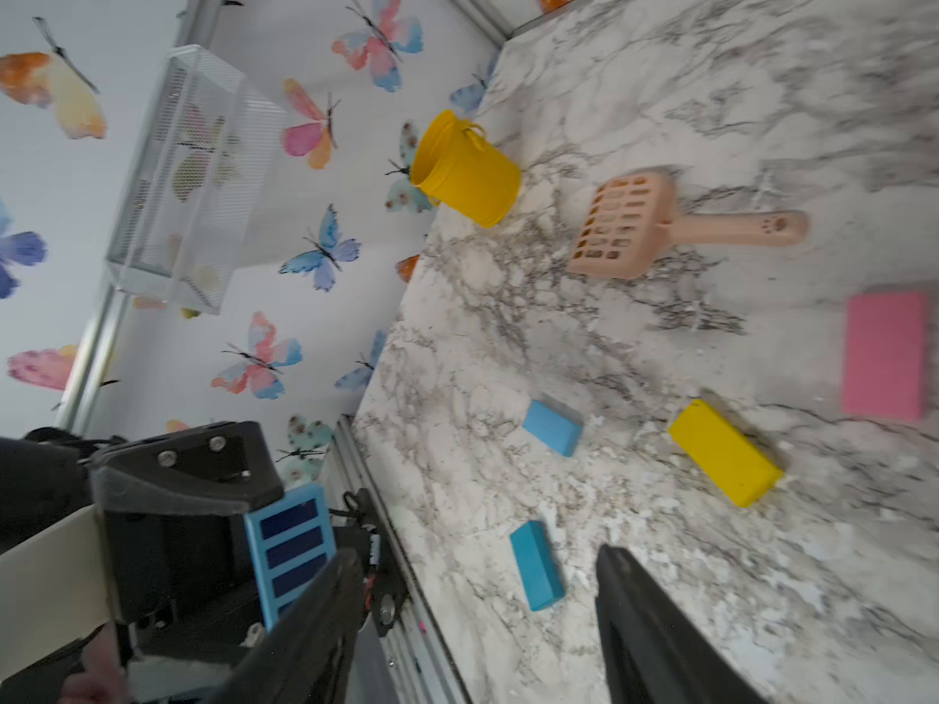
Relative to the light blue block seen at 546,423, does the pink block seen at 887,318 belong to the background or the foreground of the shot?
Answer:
The foreground
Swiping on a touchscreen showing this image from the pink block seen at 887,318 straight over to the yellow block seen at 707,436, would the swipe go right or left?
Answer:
Left
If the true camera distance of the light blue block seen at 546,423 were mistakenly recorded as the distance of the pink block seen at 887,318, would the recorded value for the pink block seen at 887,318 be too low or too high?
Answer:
Too high
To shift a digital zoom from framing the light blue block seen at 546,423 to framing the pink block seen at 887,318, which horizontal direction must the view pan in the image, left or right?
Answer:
Right
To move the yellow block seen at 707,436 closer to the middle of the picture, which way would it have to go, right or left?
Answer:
Left
